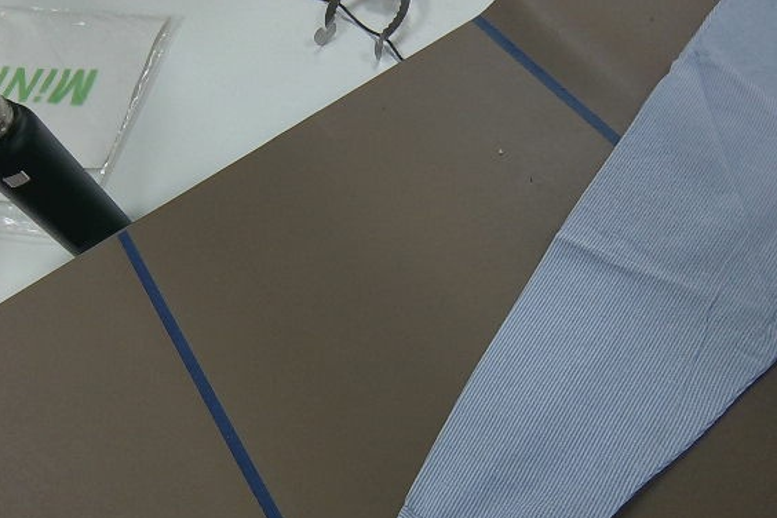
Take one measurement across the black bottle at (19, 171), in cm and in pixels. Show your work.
Real size ≈ 6.8 cm
Endpoints: (1, 192), (52, 135)
Apparent size = √((52 - 1)² + (192 - 135)²) = 76 px
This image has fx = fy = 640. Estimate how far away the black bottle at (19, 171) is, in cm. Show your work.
Depth = focal length · real size / apparent size = 640 · 6.8 / 76 = 57.3 cm
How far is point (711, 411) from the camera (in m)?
0.44
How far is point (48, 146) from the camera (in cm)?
56.8
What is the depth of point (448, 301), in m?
0.51
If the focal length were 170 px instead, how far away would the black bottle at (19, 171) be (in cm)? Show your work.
Depth = focal length · real size / apparent size = 170 · 6.8 / 76 = 15.2 cm
